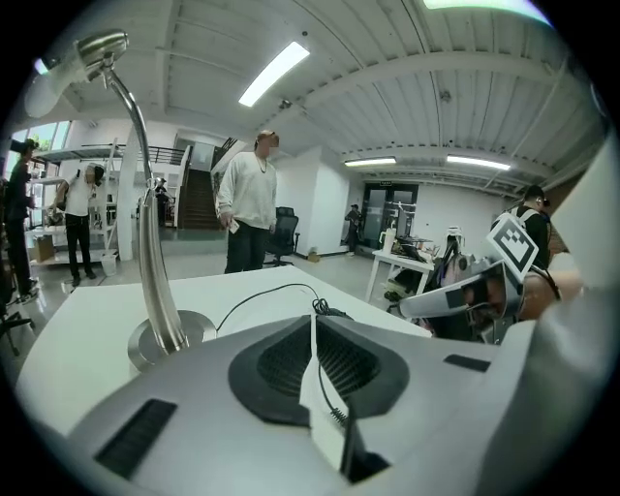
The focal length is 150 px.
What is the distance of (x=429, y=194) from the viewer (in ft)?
11.20

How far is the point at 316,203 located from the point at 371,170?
79.70 inches

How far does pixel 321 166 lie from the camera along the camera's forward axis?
3185mm

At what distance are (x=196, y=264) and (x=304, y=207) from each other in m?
2.57

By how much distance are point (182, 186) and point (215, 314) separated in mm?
5074

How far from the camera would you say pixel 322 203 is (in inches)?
137.25

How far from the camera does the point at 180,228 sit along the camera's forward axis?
3564mm

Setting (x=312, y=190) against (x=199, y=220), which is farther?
(x=199, y=220)

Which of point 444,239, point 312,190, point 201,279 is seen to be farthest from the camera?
point 312,190

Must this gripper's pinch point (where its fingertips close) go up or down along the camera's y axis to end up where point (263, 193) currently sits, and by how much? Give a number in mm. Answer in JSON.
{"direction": "up", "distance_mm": 550}

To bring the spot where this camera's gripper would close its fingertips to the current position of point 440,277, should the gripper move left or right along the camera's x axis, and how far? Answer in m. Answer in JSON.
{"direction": "right", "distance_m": 1.396}

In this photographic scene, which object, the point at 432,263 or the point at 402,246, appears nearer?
the point at 432,263

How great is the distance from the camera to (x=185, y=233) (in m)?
3.40

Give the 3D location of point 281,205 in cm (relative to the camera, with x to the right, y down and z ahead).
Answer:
(-82.9, -116.1, 404.8)

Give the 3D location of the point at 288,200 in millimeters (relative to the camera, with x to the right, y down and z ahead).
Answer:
(-604, -1260, 3837)

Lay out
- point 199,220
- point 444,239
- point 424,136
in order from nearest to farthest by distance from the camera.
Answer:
point 444,239
point 424,136
point 199,220

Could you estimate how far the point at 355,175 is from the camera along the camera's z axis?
14.060 feet

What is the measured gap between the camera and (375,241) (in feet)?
15.75

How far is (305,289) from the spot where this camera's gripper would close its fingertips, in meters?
0.36

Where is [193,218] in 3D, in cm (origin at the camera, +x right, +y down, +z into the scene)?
(-377.9, -90.6, 394.8)

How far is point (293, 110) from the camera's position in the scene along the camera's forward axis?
1834 millimetres

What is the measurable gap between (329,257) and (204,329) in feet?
12.92

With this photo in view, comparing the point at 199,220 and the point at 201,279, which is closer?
the point at 201,279

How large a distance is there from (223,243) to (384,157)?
4.08 metres

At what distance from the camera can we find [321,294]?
0.45 meters

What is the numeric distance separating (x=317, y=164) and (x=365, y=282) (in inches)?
110.26

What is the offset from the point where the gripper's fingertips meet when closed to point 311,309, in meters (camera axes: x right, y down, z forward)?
(-0.006, 0.111, 0.252)
